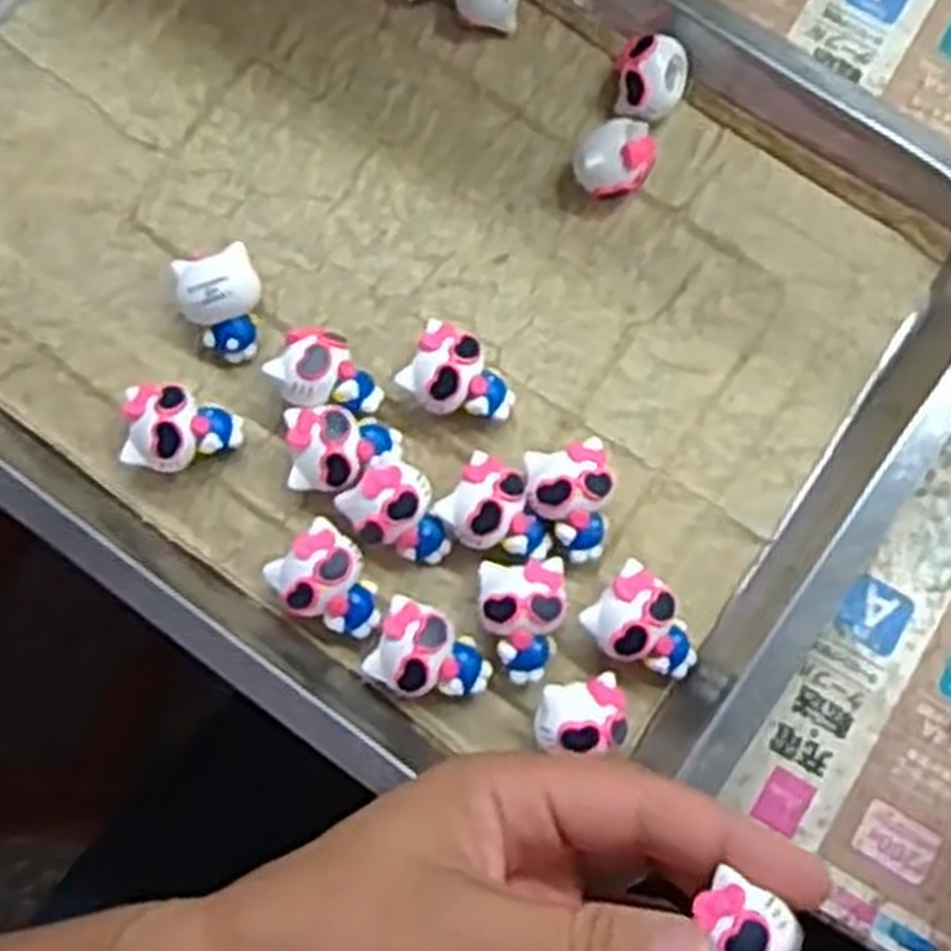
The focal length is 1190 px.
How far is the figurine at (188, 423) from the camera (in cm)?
36.2
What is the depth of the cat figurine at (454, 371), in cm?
36.6
